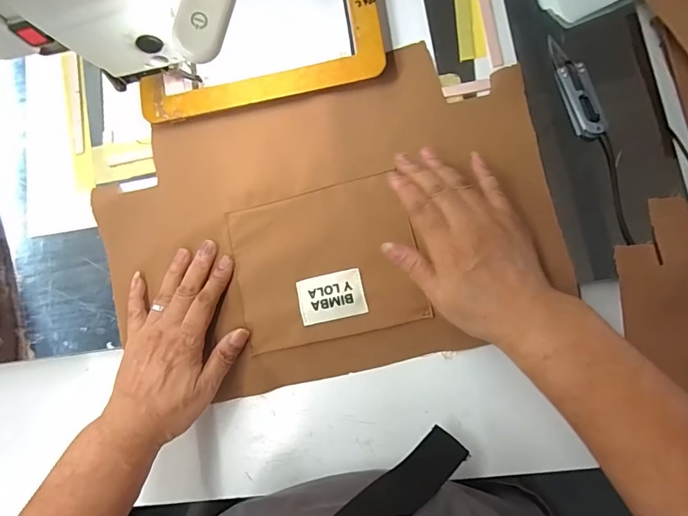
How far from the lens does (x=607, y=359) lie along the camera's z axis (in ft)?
0.873

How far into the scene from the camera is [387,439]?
36.9 cm

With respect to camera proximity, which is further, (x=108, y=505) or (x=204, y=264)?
(x=204, y=264)

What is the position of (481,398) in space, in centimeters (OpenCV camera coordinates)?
(12.0, 12.3, 35.8)

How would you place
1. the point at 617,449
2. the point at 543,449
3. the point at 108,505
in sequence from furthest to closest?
the point at 543,449 > the point at 108,505 > the point at 617,449

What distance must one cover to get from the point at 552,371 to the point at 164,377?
29.9 cm

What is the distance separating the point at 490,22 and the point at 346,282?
0.275 m

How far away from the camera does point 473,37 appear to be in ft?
1.243

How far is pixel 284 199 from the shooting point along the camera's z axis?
381 mm

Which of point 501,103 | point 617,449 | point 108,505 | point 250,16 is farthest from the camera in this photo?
point 250,16

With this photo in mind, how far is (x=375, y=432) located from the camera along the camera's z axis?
14.59 inches

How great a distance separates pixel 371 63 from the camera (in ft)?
1.212

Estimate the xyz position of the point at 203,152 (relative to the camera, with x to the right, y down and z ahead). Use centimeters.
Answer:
(-13.7, -10.3, 40.0)

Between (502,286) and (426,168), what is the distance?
0.114m

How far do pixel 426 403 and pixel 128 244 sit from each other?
12.61 inches

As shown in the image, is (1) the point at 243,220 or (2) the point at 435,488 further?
(1) the point at 243,220

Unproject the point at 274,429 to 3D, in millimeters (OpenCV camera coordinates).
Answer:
(-65, 160, 381)

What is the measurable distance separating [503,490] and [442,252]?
222 mm

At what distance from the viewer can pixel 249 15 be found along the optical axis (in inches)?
16.22

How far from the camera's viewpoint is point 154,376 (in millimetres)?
342

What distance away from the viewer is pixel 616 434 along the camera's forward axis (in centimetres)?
25.9

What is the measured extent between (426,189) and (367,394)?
192 mm

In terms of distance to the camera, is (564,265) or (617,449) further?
(564,265)
